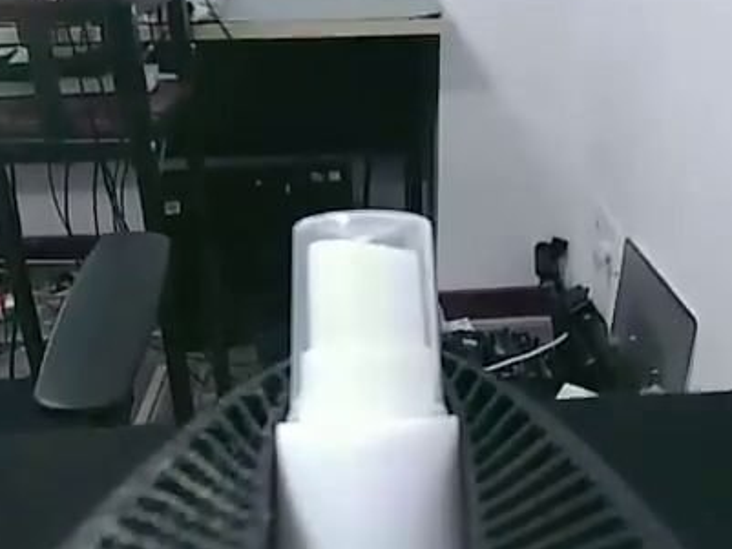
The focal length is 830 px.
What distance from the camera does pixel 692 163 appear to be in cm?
110.7

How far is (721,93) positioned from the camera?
1007 mm

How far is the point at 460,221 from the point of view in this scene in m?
1.946

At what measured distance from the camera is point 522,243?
75.75 inches

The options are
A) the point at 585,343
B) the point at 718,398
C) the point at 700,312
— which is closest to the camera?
the point at 718,398

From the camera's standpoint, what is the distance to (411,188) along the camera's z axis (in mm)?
1919

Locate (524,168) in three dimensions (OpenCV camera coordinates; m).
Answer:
(0.362, -0.241, 1.862)

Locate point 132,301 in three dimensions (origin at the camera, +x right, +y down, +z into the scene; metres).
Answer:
(-0.191, 0.022, 0.702)

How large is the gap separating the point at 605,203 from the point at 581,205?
192 millimetres

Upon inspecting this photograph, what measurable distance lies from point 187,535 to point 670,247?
47.92 inches

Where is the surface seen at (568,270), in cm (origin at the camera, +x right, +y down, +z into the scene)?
(45.7, -0.7, 184.4)

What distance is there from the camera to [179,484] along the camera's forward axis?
0.332ft

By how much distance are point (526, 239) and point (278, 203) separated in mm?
580

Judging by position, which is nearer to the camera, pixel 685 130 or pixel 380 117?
pixel 685 130

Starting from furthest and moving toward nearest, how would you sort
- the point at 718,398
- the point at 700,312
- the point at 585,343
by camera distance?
the point at 585,343, the point at 700,312, the point at 718,398

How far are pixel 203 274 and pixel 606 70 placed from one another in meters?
0.873

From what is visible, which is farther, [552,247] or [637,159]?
[552,247]

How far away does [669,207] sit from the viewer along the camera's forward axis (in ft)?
3.953

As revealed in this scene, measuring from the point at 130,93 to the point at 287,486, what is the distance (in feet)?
4.038

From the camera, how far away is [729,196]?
998mm

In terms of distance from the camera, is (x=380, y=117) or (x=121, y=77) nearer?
(x=121, y=77)

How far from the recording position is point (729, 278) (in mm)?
1009

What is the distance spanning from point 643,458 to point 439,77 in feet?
5.048
